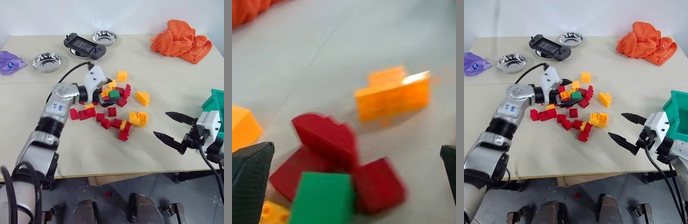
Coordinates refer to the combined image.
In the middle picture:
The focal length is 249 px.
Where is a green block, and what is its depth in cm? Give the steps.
Location: (322, 205)
Endpoints: (293, 202), (353, 211)
Apparent size = √((353 − 293)² + (211 − 202)²) = 61 px
Actual size ≈ 3.8 cm
Depth = focal length × actual size / apparent size = 249 × 3.8 / 61 = 15.5 cm
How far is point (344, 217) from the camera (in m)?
0.141
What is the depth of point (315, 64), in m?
0.320
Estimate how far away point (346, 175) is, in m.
0.154
